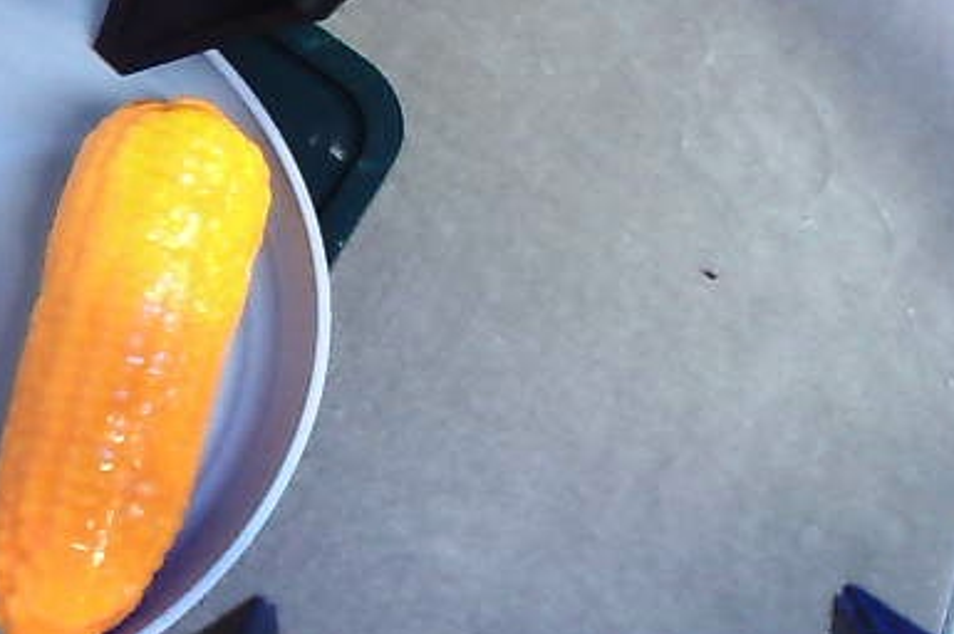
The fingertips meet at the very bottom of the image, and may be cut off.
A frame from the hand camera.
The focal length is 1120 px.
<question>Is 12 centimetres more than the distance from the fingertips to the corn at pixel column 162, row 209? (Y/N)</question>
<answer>N.</answer>
